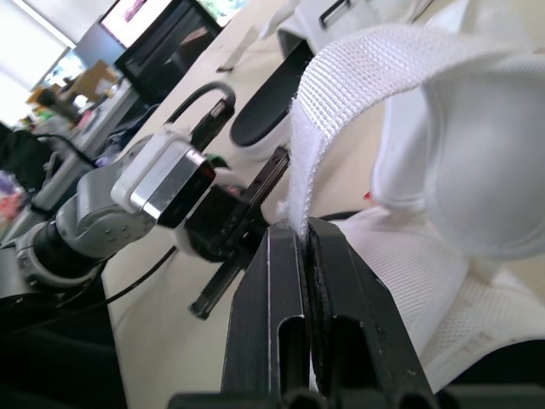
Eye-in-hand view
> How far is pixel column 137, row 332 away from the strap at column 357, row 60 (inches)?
Roughly 12.8 inches in a straight line.
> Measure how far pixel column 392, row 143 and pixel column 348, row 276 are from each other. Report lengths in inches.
3.2 inches or so.
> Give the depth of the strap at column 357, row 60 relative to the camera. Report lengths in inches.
The strap at column 357, row 60 sits about 3.2 inches away.
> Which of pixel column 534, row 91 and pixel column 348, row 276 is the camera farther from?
I think pixel column 534, row 91.
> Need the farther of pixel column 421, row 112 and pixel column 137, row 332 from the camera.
It would be pixel column 137, row 332.
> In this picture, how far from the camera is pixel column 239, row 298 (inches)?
Approximately 2.7 inches.
